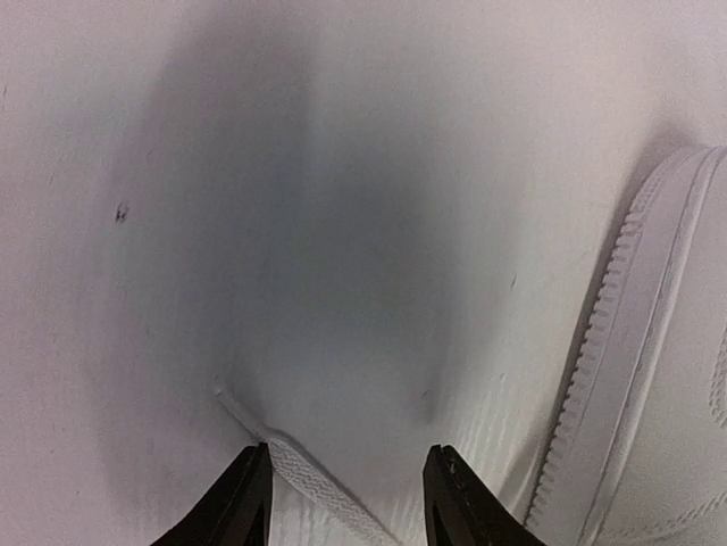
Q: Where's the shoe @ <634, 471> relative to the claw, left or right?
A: Right
